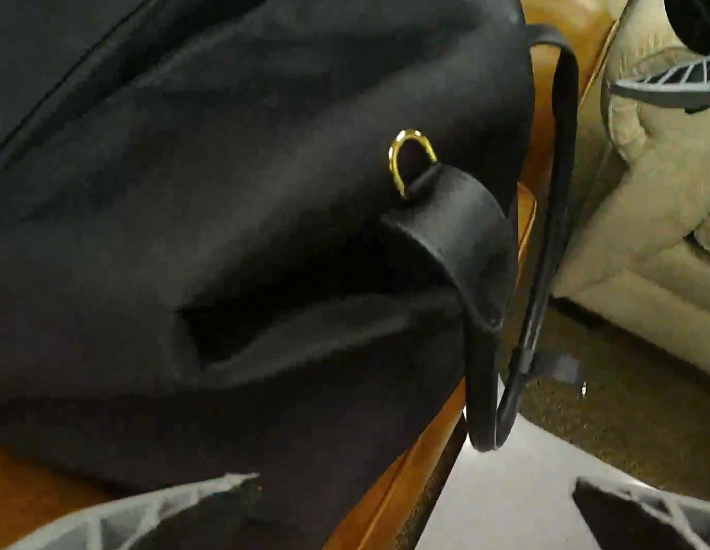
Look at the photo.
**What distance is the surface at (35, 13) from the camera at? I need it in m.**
The surface at (35, 13) sits about 0.188 metres away.

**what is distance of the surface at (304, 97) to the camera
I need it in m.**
It's about 0.184 metres away.

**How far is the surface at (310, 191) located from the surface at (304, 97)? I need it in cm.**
About 4.2 centimetres.

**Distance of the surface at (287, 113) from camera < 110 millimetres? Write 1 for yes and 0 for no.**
0

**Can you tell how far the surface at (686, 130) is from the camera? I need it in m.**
Maybe 0.694 metres.

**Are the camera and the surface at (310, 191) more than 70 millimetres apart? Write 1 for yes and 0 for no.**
1

